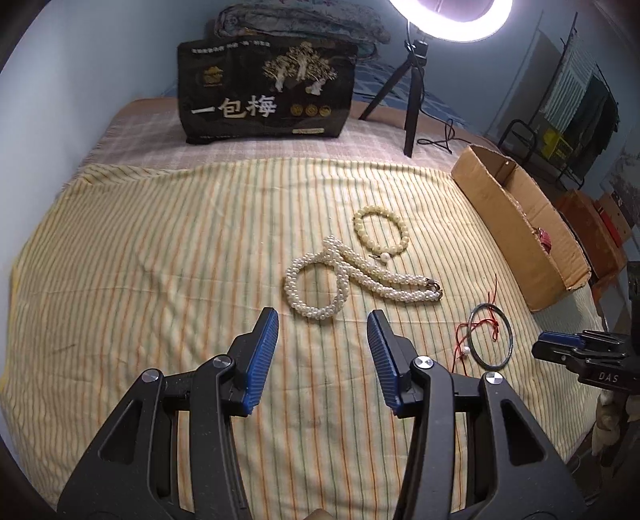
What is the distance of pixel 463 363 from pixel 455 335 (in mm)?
26

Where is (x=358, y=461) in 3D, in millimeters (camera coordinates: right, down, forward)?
(26, 141, 122)

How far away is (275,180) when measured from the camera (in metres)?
0.258

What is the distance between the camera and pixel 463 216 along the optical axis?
28.8 cm

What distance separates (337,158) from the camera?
0.310 meters

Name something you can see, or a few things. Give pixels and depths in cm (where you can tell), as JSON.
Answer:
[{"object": "striped cloth", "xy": [160, 248], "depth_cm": 18.3}, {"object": "cream bead bracelet", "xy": [382, 234]}, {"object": "ring-light tripod", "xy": [412, 96]}, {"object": "white pearl necklace", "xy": [344, 276]}, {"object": "black printed bag", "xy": [266, 92], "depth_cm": 26.7}]

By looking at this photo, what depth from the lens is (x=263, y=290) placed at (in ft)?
0.602

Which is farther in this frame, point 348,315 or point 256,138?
point 256,138

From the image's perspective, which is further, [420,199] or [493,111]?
[493,111]

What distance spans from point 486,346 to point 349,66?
0.372m

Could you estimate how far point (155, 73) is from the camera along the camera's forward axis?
15.62 inches

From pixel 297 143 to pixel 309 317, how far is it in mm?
243

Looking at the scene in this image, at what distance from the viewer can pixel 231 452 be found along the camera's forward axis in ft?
0.136

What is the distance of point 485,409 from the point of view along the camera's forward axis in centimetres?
5.0

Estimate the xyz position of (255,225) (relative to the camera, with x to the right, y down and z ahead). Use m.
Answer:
(-0.059, -0.025, 0.219)

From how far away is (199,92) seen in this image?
23.4 cm

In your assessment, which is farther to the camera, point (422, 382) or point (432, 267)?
point (432, 267)
